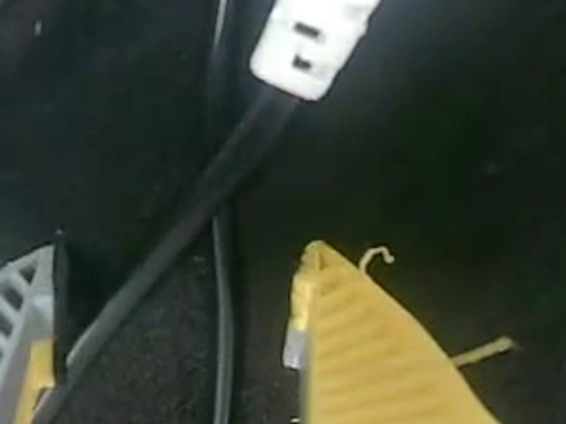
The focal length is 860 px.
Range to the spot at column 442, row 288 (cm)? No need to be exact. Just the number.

14

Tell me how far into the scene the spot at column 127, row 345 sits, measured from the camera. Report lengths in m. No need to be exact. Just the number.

0.13

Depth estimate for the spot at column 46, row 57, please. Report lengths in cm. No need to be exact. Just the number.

11

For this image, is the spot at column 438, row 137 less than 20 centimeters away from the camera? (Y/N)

Y

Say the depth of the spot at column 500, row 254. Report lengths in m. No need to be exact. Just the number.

0.14

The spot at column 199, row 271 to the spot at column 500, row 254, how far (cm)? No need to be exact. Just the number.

4

